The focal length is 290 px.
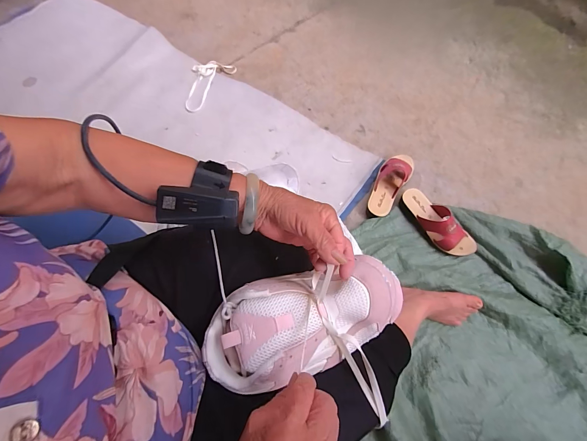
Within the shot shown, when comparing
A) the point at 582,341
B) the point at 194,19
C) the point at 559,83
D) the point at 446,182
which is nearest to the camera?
the point at 582,341

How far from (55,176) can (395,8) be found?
4.988 feet

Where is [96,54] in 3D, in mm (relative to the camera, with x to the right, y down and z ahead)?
(-785, -661, 1162)

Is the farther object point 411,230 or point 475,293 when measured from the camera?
point 411,230

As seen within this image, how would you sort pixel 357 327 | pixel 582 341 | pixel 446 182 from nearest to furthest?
pixel 357 327 < pixel 582 341 < pixel 446 182

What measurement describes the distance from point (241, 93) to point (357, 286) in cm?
88.0

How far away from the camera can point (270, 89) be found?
1.034 meters

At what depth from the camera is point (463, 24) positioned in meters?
1.193

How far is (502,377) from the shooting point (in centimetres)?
65.1

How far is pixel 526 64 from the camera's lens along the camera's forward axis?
105.9 cm

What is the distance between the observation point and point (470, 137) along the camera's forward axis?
3.087ft

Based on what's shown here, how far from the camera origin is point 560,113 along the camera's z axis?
95.0 cm

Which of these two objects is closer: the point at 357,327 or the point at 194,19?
the point at 357,327

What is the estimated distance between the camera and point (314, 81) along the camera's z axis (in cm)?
102.9

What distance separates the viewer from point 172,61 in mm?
1095

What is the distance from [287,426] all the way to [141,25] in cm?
143.8

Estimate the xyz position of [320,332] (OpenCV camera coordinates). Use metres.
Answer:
(0.032, 0.133, 0.346)

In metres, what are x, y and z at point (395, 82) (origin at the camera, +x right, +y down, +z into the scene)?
(0.367, -0.496, 1.050)

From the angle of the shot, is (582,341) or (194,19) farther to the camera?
(194,19)

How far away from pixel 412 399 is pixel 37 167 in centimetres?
77.4

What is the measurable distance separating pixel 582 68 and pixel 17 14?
218.4 cm

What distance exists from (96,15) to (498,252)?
1691 mm

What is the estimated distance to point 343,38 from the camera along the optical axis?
1176mm
